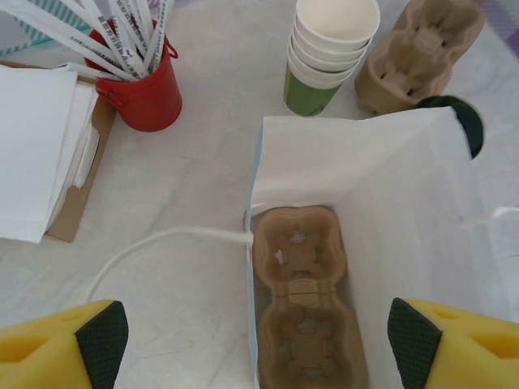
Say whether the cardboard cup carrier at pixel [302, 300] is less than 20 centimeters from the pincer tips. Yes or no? No.
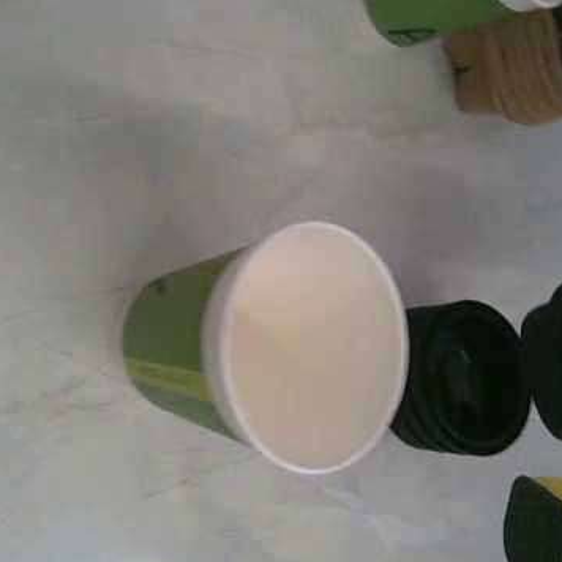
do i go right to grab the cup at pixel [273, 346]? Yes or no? Yes.
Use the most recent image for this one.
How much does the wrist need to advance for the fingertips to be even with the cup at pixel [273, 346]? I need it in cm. 19.4 centimeters.
